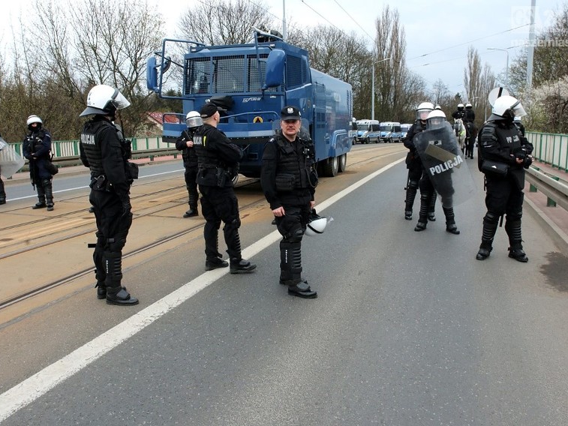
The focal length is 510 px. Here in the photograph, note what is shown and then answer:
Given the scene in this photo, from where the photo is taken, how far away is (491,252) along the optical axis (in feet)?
21.4

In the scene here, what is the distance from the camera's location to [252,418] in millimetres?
2893

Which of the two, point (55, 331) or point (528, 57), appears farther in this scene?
point (528, 57)

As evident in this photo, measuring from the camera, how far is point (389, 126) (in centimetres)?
5345

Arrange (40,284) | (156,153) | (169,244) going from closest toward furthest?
(40,284)
(169,244)
(156,153)

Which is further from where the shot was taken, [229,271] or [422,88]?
[422,88]

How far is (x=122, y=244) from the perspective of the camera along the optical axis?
4685mm

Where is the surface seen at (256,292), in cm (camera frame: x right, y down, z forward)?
(-26, 78, 500)

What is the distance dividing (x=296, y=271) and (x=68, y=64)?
28931mm

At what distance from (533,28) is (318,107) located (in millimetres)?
14384

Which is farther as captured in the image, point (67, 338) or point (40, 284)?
point (40, 284)

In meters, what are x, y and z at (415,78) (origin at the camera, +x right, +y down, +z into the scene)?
(19.44, -19.95, 76.31)

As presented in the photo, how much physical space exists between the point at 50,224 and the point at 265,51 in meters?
5.59

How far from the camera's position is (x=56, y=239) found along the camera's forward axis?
7280 millimetres

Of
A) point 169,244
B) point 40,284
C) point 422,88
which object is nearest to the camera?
point 40,284

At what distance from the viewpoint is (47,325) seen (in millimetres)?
4175

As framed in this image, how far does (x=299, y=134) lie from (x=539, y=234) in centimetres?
453

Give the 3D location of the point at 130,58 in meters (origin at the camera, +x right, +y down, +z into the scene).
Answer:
(-9.27, -9.34, 31.00)

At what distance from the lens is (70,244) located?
7.03 metres

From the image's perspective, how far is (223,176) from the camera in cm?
534

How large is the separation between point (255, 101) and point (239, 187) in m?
3.10

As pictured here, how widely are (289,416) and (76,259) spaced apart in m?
4.28

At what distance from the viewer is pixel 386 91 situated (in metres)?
67.3
